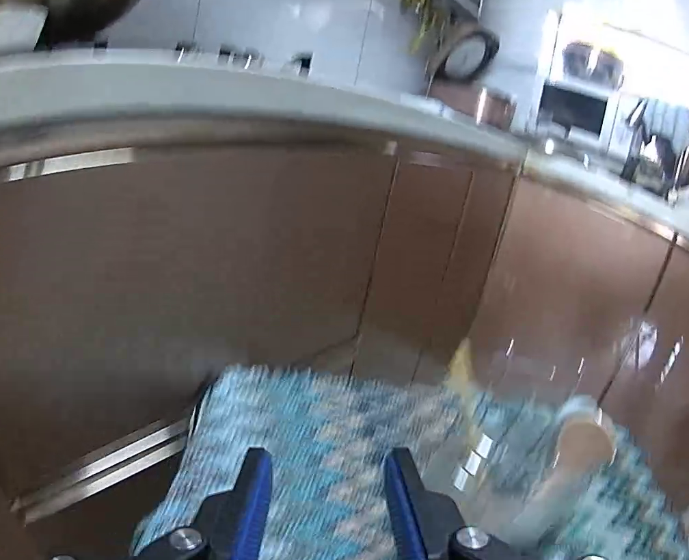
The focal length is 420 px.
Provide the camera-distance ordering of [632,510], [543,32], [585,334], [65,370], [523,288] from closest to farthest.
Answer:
[65,370]
[632,510]
[585,334]
[523,288]
[543,32]

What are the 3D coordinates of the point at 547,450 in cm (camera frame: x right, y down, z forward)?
(16.5, 13.0, 28.7)

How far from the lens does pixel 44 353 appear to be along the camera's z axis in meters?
0.28

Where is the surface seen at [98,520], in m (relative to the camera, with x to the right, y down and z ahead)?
(-0.281, 0.260, 0.356)

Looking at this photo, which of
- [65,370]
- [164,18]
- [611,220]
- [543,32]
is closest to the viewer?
[65,370]

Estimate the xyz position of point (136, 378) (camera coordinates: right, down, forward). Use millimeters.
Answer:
(-205, 91, 367)

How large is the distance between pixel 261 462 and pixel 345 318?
527 mm

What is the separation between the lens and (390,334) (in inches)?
30.79

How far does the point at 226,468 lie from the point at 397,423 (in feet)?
0.63

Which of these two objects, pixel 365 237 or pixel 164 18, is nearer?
pixel 365 237

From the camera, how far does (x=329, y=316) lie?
597 millimetres

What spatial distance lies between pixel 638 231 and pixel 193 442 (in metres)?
1.02

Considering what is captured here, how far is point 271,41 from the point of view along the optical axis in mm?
949

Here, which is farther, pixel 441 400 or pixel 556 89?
pixel 556 89

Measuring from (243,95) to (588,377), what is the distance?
1.06m

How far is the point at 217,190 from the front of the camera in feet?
1.21

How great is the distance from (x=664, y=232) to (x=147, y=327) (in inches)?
41.70

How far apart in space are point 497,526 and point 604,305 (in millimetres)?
856

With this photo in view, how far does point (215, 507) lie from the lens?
8.3 centimetres

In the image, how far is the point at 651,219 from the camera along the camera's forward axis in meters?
0.81

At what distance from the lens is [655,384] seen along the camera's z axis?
0.85m

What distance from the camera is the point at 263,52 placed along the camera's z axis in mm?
947

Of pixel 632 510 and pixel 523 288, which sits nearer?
pixel 632 510
